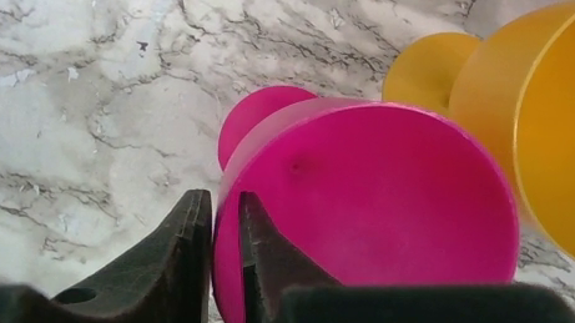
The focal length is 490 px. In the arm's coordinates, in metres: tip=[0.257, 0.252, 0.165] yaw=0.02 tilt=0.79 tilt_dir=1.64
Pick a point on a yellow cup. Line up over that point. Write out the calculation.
Yellow cup: at (517, 100)
Spot straight below the gripper: (246, 152)
Offset right in the image ≈ 0.078 m
Offset up in the image ≈ 0.029 m
Image right, in the arm's axes = (cos(yaw), sin(yaw)) = (cos(0.02), sin(0.02)) = (1.000, 0.020)
Image up, in the arm's axes = (-sin(yaw), cos(yaw)) = (-0.020, 1.000)
Move = offset right × image right + offset up × image up = 0.078 × (1.000, 0.020) + 0.029 × (-0.020, 1.000) = (0.077, 0.031) m
Goal = tip + move = (0.257, 0.252) + (0.077, 0.031) = (0.334, 0.283) m
Length of the move = √(0.077² + 0.031²) = 0.083 m
Lined up before moving (within 0.02 m)? 0.083 ≥ 0.02, so no
